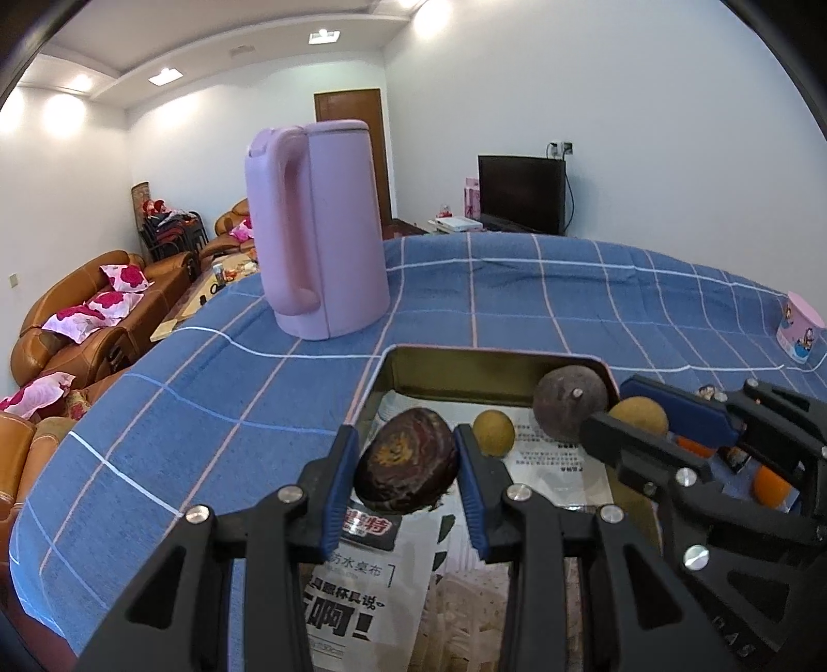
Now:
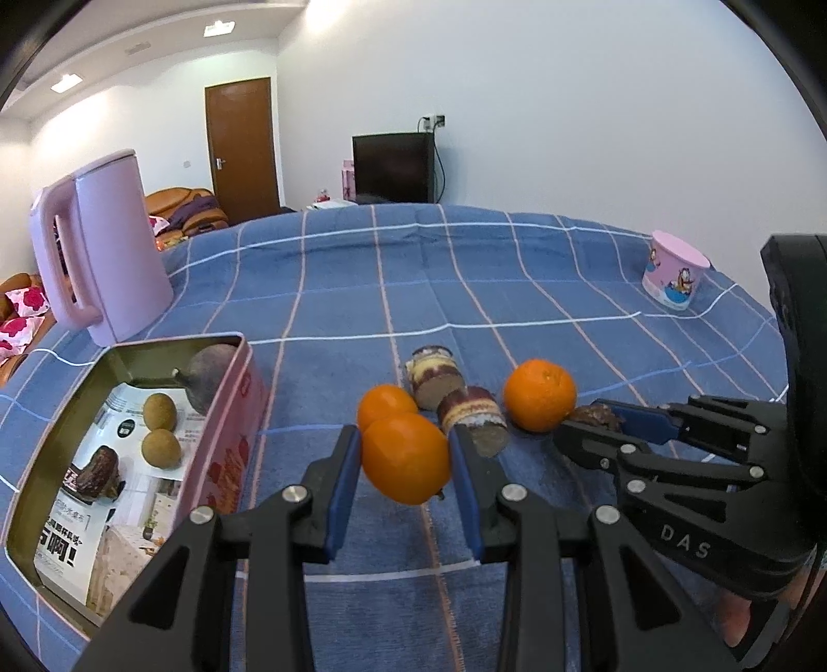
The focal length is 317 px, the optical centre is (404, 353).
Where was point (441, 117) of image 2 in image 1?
[568, 144]
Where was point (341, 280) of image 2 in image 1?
[585, 311]
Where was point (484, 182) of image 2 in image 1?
[612, 216]
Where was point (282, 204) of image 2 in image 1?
[394, 217]
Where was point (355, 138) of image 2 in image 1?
[481, 157]
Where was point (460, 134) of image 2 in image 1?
[588, 165]
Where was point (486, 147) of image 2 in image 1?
[614, 180]
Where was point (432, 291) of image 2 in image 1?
[660, 333]
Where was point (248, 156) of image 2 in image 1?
hidden
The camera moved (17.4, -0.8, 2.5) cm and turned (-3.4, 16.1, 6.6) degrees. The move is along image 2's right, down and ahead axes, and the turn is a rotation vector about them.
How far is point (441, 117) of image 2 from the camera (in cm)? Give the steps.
In image 1: (568, 144)
Lens distortion: too large to triangulate
Depth ≈ 132.5 cm
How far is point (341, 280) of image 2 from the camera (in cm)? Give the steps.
In image 1: (585, 311)
Lens distortion: too large to triangulate
Depth ≈ 33.8 cm
